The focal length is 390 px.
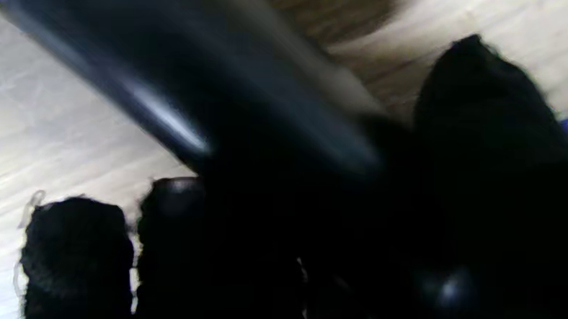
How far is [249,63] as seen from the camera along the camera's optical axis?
0.07 meters

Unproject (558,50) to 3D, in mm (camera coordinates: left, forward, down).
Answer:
(-82, 131, -33)

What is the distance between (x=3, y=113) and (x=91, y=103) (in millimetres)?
30

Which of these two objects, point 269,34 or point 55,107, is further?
point 55,107

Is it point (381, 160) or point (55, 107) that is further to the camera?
point (55, 107)

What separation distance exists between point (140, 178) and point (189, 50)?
0.298 ft

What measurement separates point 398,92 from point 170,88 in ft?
0.28

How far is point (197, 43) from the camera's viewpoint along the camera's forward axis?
69 mm

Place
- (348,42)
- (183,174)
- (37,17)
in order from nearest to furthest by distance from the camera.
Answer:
(37,17) < (348,42) < (183,174)

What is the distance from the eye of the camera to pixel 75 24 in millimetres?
65

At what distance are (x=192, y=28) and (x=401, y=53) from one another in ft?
0.25

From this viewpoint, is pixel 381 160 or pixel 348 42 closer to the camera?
pixel 381 160

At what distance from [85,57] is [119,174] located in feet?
0.27

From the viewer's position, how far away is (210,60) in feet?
0.23

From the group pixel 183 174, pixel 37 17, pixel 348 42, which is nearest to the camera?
pixel 37 17

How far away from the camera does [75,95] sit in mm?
117

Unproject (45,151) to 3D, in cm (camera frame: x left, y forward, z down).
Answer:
(8.5, 13.1, -0.3)

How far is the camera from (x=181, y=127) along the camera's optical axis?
2.96 inches

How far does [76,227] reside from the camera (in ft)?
0.26

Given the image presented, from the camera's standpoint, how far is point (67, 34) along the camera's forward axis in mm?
66

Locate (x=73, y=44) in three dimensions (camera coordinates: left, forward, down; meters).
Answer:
(0.038, 0.067, -0.021)

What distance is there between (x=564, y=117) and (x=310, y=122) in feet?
0.39

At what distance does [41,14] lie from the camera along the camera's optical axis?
0.211 feet
